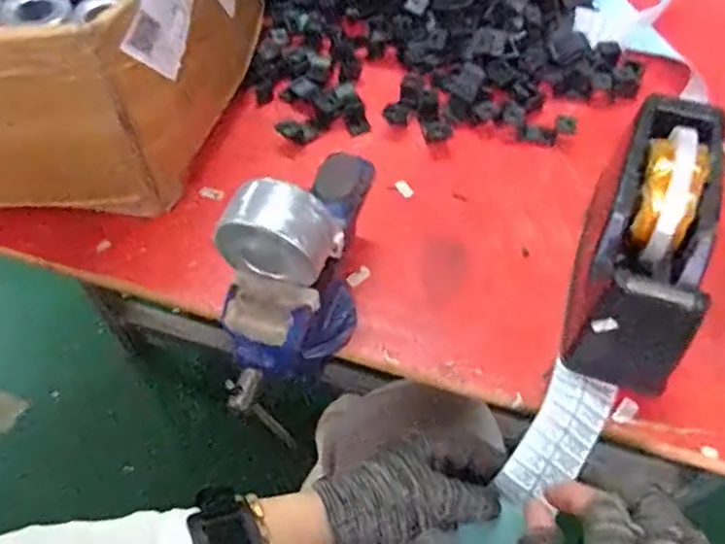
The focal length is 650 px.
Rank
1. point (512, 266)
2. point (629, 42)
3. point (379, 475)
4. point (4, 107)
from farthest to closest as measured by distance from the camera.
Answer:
1. point (629, 42)
2. point (512, 266)
3. point (4, 107)
4. point (379, 475)

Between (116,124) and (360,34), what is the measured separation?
0.292m

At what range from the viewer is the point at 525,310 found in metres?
0.485

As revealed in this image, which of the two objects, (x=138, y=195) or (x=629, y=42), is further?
(x=629, y=42)

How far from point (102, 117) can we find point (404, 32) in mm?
321

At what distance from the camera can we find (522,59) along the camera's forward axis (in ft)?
2.013

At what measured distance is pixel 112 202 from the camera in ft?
1.709

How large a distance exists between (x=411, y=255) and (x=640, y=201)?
17.3 cm

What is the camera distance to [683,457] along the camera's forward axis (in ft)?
1.387

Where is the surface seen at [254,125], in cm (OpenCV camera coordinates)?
(-9.9, -13.4, 59.4)

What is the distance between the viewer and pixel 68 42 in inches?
15.95

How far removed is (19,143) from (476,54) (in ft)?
1.321

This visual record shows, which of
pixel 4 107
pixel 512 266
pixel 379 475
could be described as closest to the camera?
pixel 379 475

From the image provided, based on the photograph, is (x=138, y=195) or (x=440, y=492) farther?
(x=138, y=195)

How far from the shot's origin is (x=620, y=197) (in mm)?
449

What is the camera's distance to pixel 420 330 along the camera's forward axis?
0.481 meters

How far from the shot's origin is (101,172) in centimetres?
49.4

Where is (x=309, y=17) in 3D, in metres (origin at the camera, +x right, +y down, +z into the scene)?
(-0.055, -0.264, 0.669)

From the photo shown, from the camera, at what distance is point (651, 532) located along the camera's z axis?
0.336 m

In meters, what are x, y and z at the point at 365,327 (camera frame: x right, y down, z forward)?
(0.003, 0.041, 0.478)

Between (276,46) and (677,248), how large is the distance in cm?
45.2

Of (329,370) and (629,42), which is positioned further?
(629,42)

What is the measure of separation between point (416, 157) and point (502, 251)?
12.2 centimetres
